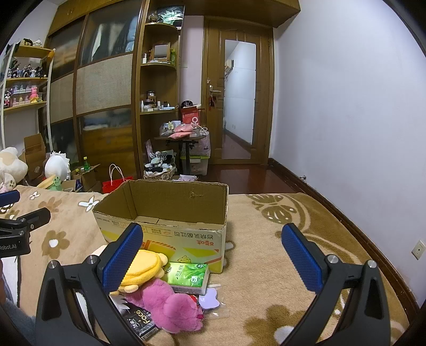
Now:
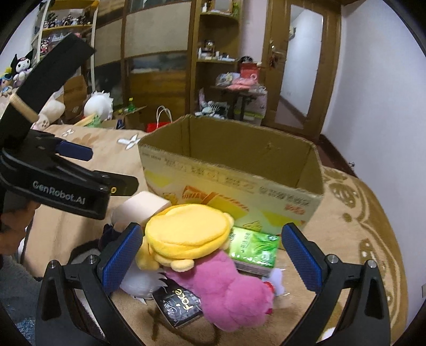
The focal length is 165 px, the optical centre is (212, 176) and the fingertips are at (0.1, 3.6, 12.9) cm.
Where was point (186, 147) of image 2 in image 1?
[131, 206]
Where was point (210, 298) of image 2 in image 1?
[155, 310]
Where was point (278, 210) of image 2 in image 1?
[194, 245]
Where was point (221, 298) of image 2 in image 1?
[161, 309]
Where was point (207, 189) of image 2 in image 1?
[144, 238]
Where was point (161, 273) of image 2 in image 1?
[123, 299]
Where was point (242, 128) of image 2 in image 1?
[169, 185]
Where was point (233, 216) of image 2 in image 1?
[166, 254]
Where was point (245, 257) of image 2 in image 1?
[179, 282]
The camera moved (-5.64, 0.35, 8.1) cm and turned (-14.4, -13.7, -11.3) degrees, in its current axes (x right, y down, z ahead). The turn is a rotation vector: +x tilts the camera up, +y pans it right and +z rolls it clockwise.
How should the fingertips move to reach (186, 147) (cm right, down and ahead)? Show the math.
Same point in image 1: (131, 206)
Lens distortion: too large to triangulate
Depth ≈ 34.1 cm
Right of the camera ≈ -5.5 cm
Down from the camera ≈ -6.1 cm
From the fingertips = (right, down, depth) - fingertips = (-5.5, -6.1, 34.1) - (0.1, 3.6, 12.9) = (-5.6, -9.7, 21.2) cm
Would closing now pinch that exact spot? no
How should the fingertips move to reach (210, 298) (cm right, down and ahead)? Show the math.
Same point in image 1: (155, 310)
Lens distortion: too large to triangulate
Depth ≈ 11.5 cm
Right of the camera ≈ -0.2 cm
Down from the camera ≈ 10.7 cm
From the fingertips = (right, down, depth) - fingertips = (-0.2, 10.7, 11.5) - (0.1, 3.6, 12.9) = (-0.3, 7.1, -1.4) cm
Would closing now pinch that exact spot? no
